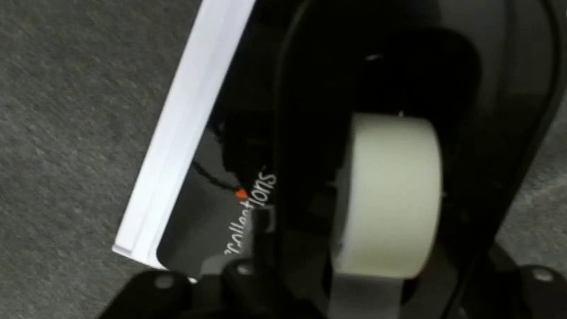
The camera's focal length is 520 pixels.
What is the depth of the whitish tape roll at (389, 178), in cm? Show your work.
Real span ≈ 4.4 cm
Edges: (380, 276), (396, 117)
Apparent span = √((396 - 380)² + (276 - 117)²) = 160 px
Distance = focal length × real span / apparent span = 520 × 4.4 / 160 = 14.3 cm
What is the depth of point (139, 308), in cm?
10.5
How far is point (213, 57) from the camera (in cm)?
19.2
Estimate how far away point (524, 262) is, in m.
0.23
